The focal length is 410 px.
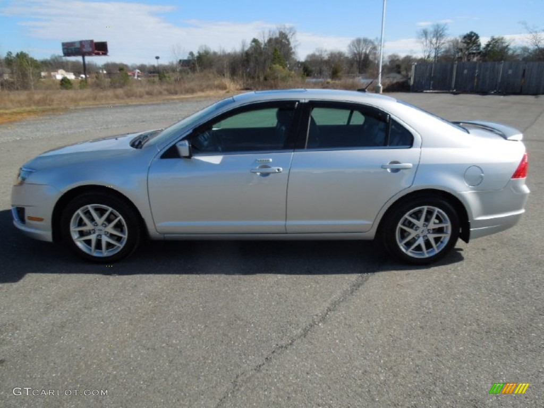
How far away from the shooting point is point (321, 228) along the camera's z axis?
13.0 feet

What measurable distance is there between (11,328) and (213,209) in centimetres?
184

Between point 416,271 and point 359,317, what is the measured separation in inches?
42.5

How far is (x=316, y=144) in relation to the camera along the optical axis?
154 inches

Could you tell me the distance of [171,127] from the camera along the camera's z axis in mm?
4410

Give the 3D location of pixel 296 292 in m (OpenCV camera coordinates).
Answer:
(0.21, 0.77, 3.58)

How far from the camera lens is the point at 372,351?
281cm

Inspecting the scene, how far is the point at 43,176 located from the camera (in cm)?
396

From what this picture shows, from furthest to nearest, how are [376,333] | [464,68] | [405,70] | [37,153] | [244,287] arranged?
[405,70] → [464,68] → [37,153] → [244,287] → [376,333]

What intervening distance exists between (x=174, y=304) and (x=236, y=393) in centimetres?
117

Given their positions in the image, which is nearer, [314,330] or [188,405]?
[188,405]

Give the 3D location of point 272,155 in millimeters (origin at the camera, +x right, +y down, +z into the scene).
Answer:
(7, -453, 3840)

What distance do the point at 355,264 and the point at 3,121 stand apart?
18.1 metres

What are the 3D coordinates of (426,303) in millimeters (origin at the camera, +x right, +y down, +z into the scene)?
(1274, 822, 3398)

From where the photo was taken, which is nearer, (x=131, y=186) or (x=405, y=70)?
(x=131, y=186)

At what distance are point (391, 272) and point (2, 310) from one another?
3384mm

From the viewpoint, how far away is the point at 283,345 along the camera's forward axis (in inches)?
113

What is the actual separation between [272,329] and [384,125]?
7.16ft

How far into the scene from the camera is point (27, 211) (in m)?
4.02

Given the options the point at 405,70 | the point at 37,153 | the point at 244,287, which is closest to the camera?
the point at 244,287

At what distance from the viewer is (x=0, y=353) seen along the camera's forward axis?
2.81 metres

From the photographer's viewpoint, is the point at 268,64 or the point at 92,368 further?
the point at 268,64

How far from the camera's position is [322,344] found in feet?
9.46
